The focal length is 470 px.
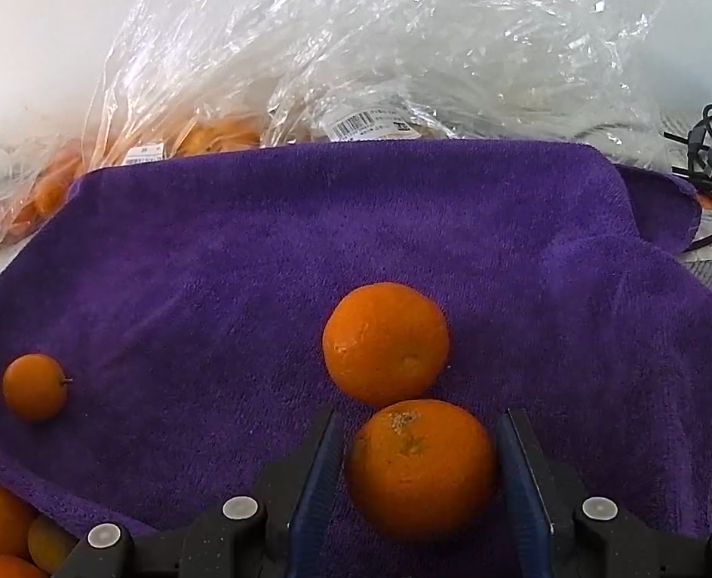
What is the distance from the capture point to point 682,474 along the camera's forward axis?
0.275ft

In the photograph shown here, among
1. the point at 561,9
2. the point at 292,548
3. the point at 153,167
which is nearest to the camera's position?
the point at 292,548

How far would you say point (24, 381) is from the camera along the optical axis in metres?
0.164

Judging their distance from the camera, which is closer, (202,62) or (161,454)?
(161,454)

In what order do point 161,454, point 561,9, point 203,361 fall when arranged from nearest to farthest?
point 161,454, point 203,361, point 561,9

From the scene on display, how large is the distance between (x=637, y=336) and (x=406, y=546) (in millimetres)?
91

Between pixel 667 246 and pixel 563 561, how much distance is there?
17.8 cm

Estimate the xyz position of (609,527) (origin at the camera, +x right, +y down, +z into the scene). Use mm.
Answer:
(40, 39, 61)

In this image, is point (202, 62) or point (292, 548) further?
point (202, 62)

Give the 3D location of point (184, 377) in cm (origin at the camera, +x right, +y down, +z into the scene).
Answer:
(-7.2, 3.6, 18.2)

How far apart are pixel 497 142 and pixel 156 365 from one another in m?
0.190

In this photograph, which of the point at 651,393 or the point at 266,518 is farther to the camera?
the point at 651,393

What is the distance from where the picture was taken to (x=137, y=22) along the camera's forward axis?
300mm

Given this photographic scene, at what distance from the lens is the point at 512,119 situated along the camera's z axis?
262 mm

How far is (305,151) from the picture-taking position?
24.7 centimetres

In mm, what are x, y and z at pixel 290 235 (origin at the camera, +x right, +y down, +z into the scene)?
(-34, -28, 241)

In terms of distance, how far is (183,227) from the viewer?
270 millimetres

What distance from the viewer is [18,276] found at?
0.766 feet

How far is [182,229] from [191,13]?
18.0 centimetres

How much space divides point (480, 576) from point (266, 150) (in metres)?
0.231

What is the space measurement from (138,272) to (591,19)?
0.308 meters

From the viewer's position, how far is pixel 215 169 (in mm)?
264

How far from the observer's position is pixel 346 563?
11.5 cm
